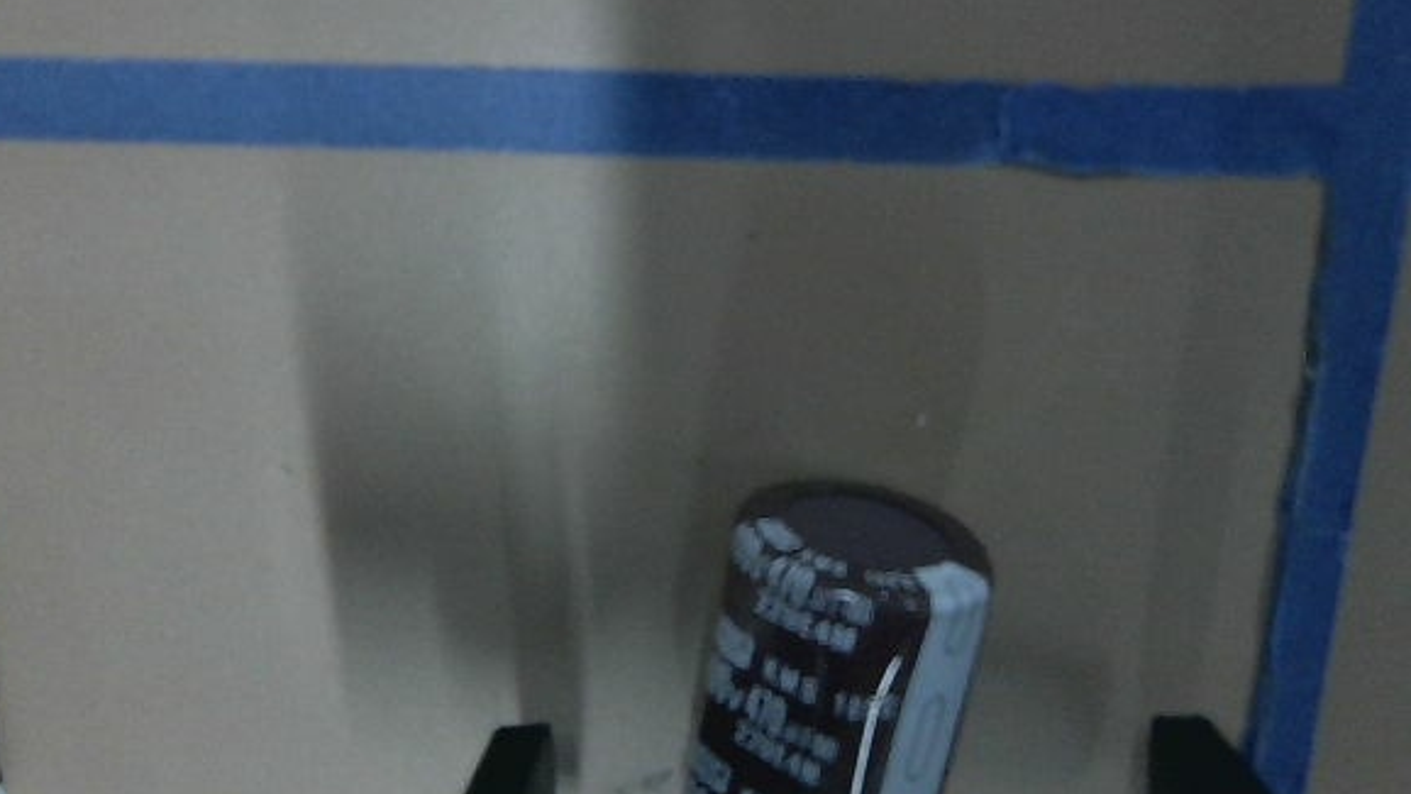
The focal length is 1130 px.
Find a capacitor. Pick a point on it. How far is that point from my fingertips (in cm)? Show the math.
Where the fingertips would meet: pixel (843, 761), depth ≈ 16.0 cm
Capacitor: pixel (855, 594), depth ≈ 12.0 cm
Ahead = object depth − fingertip depth = 12.0 − 16.0 = -4.0 cm
Right of the fingertips ≈ -0.2 cm
Down from the fingertips ≈ -3.3 cm
Distance = √(ahead² + right² + down²) = √((-4.0)² + (-0.2)² + (-3.3)²) = 5.2 cm
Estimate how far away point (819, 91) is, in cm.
13.2
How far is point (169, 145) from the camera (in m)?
0.138
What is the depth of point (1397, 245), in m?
0.133
